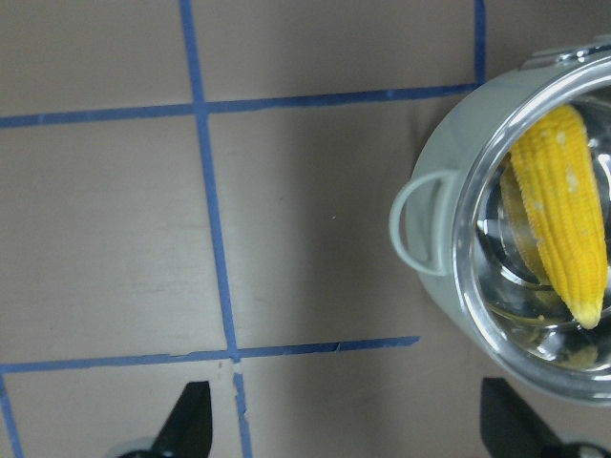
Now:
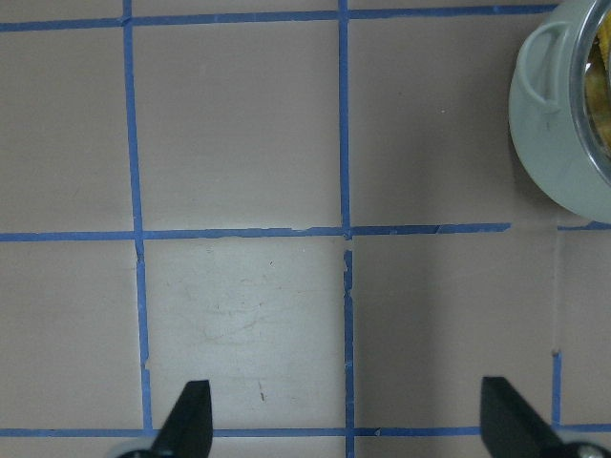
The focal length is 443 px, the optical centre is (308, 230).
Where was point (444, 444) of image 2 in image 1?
out of view
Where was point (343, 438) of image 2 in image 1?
out of view
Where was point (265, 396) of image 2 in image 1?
out of view
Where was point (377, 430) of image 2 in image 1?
out of view
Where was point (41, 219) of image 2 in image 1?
out of view
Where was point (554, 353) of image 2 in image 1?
hidden
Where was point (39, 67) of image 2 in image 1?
out of view
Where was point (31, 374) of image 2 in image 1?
out of view
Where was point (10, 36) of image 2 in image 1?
out of view
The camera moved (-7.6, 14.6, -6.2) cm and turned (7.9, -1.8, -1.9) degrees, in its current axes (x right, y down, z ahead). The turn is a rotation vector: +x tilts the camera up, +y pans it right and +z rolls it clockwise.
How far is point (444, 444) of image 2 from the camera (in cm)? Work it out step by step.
In image 1: out of view, so can't triangulate
Depth: about 52.3 cm
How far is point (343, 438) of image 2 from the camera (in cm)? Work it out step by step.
In image 1: out of view, so can't triangulate
Depth: about 52.5 cm
